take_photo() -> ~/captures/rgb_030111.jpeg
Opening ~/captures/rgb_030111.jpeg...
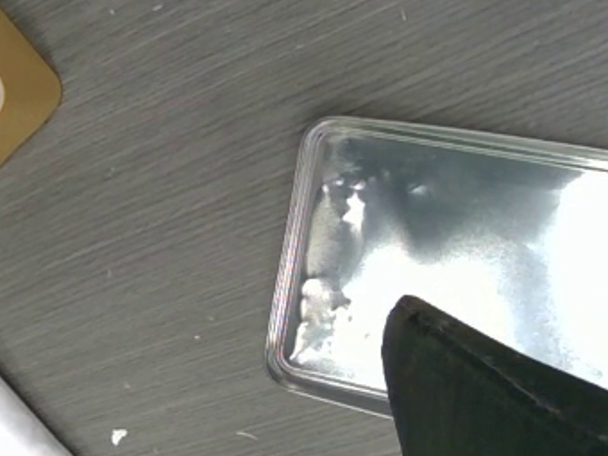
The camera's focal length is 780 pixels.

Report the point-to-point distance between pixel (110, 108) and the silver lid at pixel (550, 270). Around 19.8 centimeters.
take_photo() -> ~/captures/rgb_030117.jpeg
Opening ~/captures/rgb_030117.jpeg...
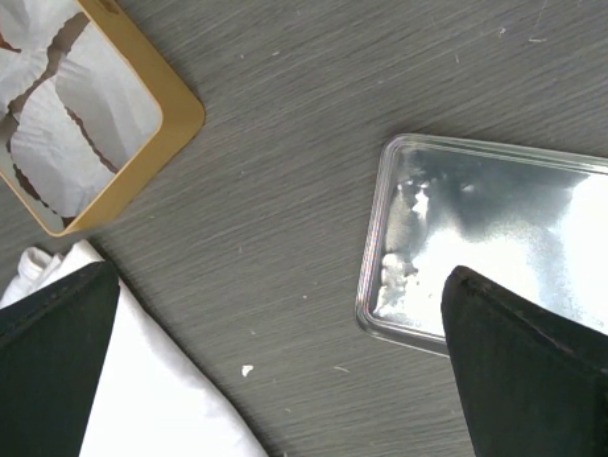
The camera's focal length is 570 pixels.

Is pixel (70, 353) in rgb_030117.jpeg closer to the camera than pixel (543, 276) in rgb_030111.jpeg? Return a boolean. True
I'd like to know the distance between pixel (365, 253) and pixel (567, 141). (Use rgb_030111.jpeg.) Around 8.9 centimeters.
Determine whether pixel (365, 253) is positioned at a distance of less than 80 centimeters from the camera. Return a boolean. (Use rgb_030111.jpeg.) True
